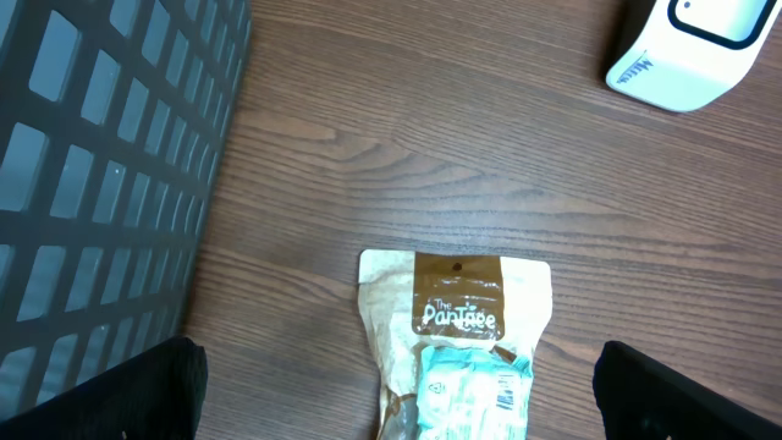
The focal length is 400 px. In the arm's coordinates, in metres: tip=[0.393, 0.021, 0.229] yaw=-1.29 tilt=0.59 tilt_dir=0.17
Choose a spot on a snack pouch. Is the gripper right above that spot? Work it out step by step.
Snack pouch: at (455, 311)
Going straight down, the gripper lands at: (369, 299)
Error right in the picture ≈ 0.064 m
Error up in the picture ≈ -0.007 m
Picture right, in the arm's axes = (cos(yaw), sin(yaw)) = (cos(-1.29), sin(-1.29)) = (0.277, -0.961)
Picture up, in the arm's axes = (-sin(yaw), cos(yaw)) = (0.961, 0.277)
Move = error right × picture right + error up × picture up = 0.064 × (0.277, -0.961) + (-0.007) × (0.961, 0.277) = (0.011, -0.063) m
Goal = tip + move = (0.393, 0.021) + (0.011, -0.063) = (0.404, -0.042) m
Length of the move = √(0.011² + (-0.063)²) = 0.064 m
Lined up (within 0.02 m)? 0.064 ≥ 0.02, so no
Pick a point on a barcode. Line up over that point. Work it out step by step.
Barcode: at (506, 378)
Going straight down, the gripper lands at: (369, 299)
Error right in the picture ≈ 0.094 m
Error up in the picture ≈ -0.051 m
Picture right, in the arm's axes = (cos(yaw), sin(yaw)) = (cos(-1.29), sin(-1.29)) = (0.277, -0.961)
Picture up, in the arm's axes = (-sin(yaw), cos(yaw)) = (0.961, 0.277)
Move = error right × picture right + error up × picture up = 0.094 × (0.277, -0.961) + (-0.051) × (0.961, 0.277) = (-0.023, -0.104) m
Goal = tip + move = (0.393, 0.021) + (-0.023, -0.104) = (0.370, -0.083) m
Length of the move = √((-0.023)² + (-0.104)²) = 0.107 m
Lined up before moving (within 0.02 m)? 0.107 ≥ 0.02, so no
